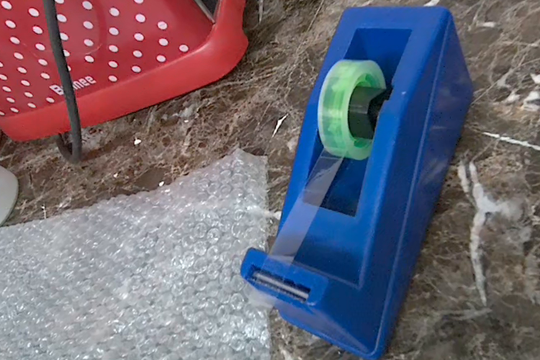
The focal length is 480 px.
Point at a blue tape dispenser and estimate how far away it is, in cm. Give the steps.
Location: (361, 181)
Edges: (298, 145), (438, 195)
Apparent size = sqrt((438 - 298)**2 + (195 - 145)**2) = 149 px
True size ~ 7.4 cm
Depth = focal length * true size / apparent size = 480 * 7.4 / 149 = 23.8 cm
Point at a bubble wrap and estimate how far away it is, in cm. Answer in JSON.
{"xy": [106, 328], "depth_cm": 32.9}
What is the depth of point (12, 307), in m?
0.381
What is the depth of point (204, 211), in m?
0.321
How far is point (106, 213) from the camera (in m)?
0.379
